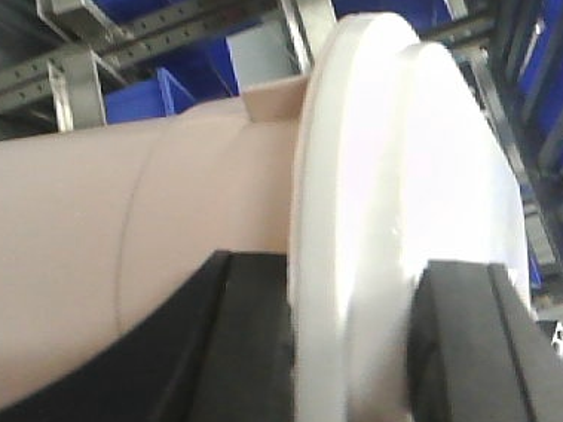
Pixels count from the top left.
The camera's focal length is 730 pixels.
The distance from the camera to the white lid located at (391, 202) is 0.112 m.
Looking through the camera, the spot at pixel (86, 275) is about 0.145 m away.
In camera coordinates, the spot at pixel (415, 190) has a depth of 0.118 m.
